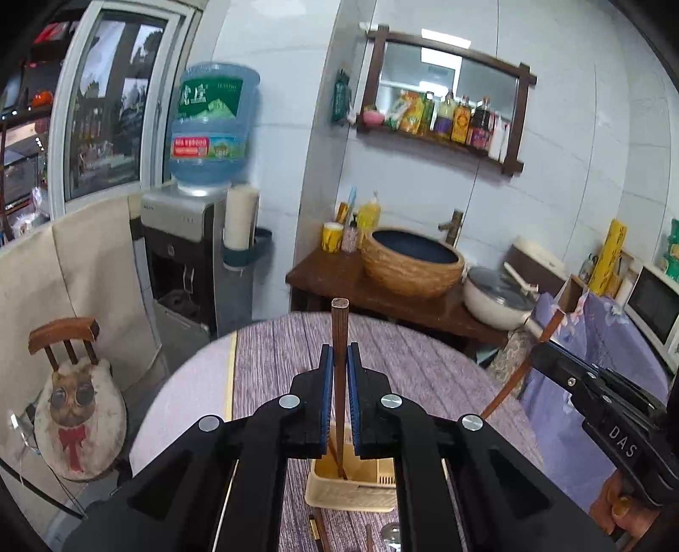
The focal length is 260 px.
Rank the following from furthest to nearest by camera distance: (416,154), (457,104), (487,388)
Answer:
(416,154) → (457,104) → (487,388)

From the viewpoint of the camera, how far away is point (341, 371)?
0.123 m

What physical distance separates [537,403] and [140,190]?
5.002 ft

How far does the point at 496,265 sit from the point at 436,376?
2.641 feet

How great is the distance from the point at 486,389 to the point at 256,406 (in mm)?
521

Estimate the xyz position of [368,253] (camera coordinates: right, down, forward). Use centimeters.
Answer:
(9.5, -10.4, 86.0)

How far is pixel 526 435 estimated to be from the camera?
0.398 m

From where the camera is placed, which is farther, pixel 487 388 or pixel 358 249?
pixel 358 249

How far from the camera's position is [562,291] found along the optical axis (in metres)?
1.008

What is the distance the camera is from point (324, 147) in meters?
0.844

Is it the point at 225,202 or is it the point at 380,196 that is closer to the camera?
the point at 225,202

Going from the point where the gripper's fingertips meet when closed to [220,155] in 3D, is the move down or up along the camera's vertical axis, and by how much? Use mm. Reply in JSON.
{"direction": "up", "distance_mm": 402}

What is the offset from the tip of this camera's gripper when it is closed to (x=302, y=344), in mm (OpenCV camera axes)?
(-85, 99, 442)

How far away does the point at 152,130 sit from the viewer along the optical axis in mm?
605

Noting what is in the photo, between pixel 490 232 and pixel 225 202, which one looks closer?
pixel 225 202

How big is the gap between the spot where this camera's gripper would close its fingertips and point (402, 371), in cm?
47.0

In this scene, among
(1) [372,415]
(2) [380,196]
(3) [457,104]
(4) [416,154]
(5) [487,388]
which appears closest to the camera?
(1) [372,415]

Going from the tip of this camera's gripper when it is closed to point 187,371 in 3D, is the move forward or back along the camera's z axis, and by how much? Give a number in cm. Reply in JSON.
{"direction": "forward", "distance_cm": 29.6}

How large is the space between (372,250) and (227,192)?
1.614ft

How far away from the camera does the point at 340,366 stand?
0.120m

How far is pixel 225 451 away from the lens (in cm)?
6.2

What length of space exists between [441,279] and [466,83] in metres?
0.887

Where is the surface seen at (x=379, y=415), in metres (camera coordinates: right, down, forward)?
(0.012, 0.041, 0.074)

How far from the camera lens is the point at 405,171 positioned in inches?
40.90

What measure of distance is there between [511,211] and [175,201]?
4.261ft

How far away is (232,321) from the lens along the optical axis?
0.917 m

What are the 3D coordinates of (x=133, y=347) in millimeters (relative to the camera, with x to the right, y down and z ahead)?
(-806, 246, 756)
